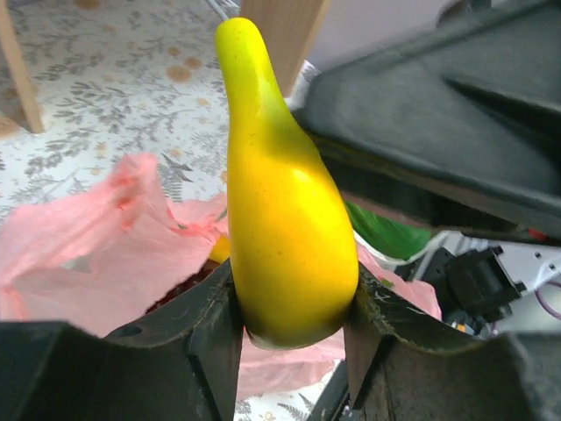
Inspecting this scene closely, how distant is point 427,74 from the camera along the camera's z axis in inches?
3.20

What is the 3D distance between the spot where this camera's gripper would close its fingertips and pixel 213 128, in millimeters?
485

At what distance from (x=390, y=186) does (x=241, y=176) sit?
0.067 meters

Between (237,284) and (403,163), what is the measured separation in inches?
2.05

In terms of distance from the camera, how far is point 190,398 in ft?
0.227

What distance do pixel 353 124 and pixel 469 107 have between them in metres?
0.029

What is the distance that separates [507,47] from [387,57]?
3.2 cm

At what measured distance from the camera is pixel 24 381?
3.4 cm

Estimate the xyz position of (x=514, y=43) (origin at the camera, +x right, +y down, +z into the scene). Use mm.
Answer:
(56, -40, 86)

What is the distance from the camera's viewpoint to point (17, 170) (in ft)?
1.543

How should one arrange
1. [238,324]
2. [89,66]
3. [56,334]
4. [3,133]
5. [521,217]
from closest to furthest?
[56,334], [521,217], [238,324], [3,133], [89,66]

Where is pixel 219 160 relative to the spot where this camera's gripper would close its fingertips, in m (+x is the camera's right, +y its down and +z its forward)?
(-0.096, -0.096, 0.422)

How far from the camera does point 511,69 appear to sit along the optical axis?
8.6 cm

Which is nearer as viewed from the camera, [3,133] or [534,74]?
[534,74]

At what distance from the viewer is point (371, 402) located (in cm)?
8.3

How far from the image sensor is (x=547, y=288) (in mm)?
649

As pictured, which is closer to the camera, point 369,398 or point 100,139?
point 369,398

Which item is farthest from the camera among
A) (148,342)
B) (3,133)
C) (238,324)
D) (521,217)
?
(3,133)

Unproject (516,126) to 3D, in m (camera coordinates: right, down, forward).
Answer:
(0.056, -0.020, 0.086)

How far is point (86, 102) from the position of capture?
550 millimetres

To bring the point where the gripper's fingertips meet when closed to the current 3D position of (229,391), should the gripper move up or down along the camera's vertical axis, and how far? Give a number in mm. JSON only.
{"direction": "down", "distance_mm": 30}

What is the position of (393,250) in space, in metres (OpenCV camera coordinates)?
(0.141, 0.050, 0.464)

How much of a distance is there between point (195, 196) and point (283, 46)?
30.4cm

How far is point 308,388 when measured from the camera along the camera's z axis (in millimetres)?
443

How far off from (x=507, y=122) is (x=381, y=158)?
0.034 metres

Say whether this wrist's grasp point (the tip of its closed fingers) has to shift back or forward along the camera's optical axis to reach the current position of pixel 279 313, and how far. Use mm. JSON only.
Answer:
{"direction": "back", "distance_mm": 53}

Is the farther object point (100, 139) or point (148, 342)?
point (100, 139)
